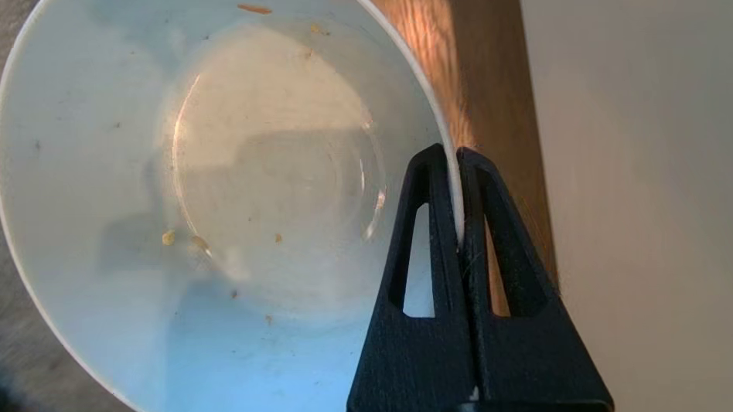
[request] Distance of pixel (532,145) from the lens? (in metres) Return JSON.
[reply] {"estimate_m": 0.580}
[request] please estimate depth for pixel (522,121)
(in metres) Return JSON.
[reply] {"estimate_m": 0.578}
[request] how far away is pixel (509,14) from the camera in this shot
(in metres) Return JSON.
[reply] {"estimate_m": 0.559}
[request] How far into the scene is pixel (23,398), counting from the camera? (in metres) Return JSON.
[reply] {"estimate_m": 0.604}
[request] How far would I have to move to get from pixel (509,14) to pixel (479,62) in a straight line? (in metres) Return JSON.
[reply] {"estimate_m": 0.066}
